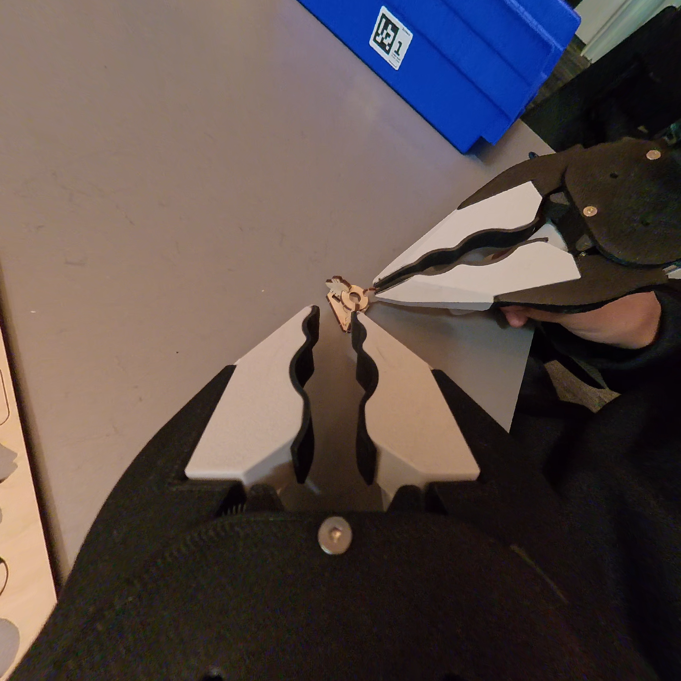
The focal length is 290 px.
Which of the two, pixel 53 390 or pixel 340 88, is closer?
pixel 53 390

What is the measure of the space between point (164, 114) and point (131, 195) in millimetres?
73

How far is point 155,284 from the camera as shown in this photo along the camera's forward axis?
5.83 inches

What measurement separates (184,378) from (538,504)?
0.462 ft

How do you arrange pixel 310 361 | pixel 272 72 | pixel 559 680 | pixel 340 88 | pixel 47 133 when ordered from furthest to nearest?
pixel 340 88
pixel 272 72
pixel 47 133
pixel 310 361
pixel 559 680

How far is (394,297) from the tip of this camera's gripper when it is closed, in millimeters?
38

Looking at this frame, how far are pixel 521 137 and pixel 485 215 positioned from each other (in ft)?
1.239

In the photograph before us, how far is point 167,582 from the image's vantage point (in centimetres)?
4.4

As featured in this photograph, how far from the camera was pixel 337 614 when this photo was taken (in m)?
0.042

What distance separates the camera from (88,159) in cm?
15.9

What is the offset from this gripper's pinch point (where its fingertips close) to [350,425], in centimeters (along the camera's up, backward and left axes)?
(-6.2, -0.8, -0.5)

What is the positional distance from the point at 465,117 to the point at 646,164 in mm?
213

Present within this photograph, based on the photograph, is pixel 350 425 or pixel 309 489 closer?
pixel 309 489

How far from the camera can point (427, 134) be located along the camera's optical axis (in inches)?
12.30

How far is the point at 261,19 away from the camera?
0.894ft

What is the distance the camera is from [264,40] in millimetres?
261

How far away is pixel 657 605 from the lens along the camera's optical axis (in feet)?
0.440

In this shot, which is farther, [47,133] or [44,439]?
[47,133]

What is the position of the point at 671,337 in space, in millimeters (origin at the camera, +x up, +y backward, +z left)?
(2, -199, -231)

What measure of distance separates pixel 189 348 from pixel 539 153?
533 mm

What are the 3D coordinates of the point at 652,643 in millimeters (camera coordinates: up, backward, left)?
(-138, -130, -142)

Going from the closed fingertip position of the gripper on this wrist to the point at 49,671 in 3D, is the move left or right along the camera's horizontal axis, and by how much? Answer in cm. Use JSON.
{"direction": "left", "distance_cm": 4.0}

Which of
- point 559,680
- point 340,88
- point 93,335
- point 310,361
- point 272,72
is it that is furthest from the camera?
point 340,88

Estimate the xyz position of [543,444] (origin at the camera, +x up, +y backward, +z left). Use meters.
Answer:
(-0.075, -0.206, -0.147)

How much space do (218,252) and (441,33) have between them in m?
0.298

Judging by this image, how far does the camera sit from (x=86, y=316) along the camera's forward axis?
5.17 inches

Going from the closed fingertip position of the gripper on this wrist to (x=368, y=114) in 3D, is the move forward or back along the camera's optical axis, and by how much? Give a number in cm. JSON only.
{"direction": "forward", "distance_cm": 13.1}
